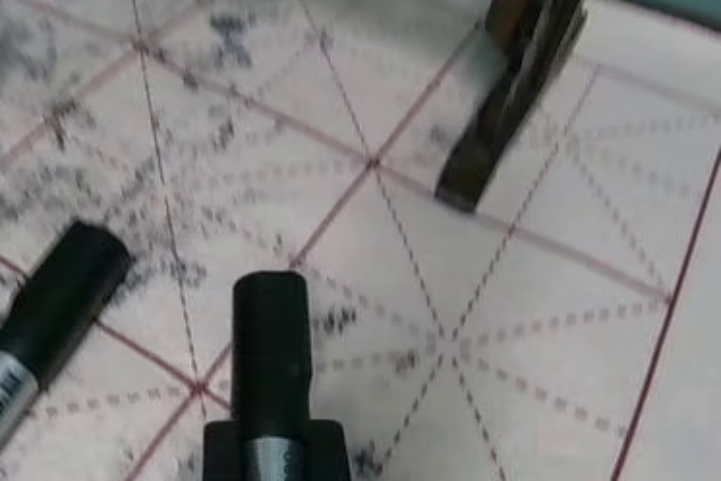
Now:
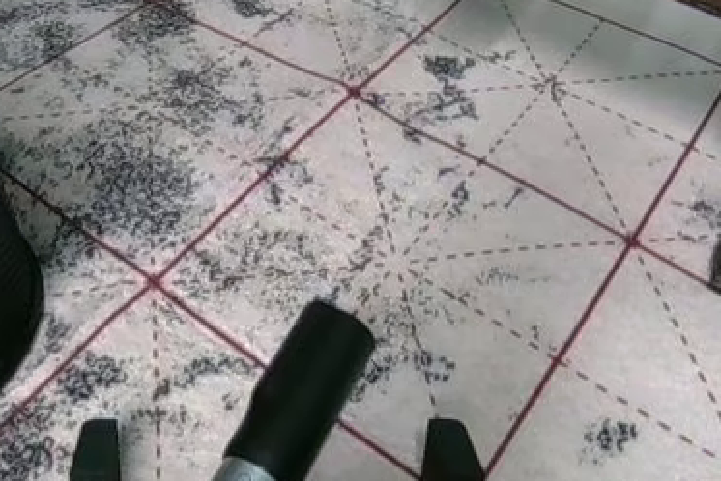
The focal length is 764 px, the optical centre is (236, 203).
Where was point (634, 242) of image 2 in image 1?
[375, 163]
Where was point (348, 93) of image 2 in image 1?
[134, 47]
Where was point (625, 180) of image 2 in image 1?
[373, 113]
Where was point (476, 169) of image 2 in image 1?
[243, 106]
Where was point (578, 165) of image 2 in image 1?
[335, 101]
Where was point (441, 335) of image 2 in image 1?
[196, 246]
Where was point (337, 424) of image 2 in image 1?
[95, 325]
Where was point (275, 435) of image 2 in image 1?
[26, 329]
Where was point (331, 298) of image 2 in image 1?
[103, 221]
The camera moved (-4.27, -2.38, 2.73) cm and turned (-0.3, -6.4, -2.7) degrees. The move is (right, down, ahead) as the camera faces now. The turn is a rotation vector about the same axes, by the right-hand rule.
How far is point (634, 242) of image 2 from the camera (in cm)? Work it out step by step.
Same point in image 1: (375, 163)
Lens distortion: small
Corrected for the turn = (375, 163) rotated by (0.3, 6.4, 2.7) degrees = (467, 167)
Disparity in x = 467 - 634 = -167 px
Pixels from centre = 467 - 236 = 231 px
Depth = (focal length * move right - pixels from centre * move ahead) / disparity = (764 * (-4.27) - 231 * 2.73) / (-167) = (-3262.28 - 630.63) / (-167) = -3892.91 / (-167) = 23.3 cm
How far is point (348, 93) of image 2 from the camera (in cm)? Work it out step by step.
Same point in image 1: (134, 47)
Lens distortion: small
Corrected for the turn = (134, 47) rotated by (0.3, 6.4, 2.7) degrees = (227, 42)
Disparity in x = 227 - 348 = -121 px
Pixels from centre = 227 - 236 = -9 px
Depth = (focal length * move right - pixels from centre * move ahead) / disparity = (764 * (-4.27) - (-9) * 2.73) / (-121) = (-3262.28 - (-24.57)) / (-121) = -3237.71 / (-121) = 26.8 cm
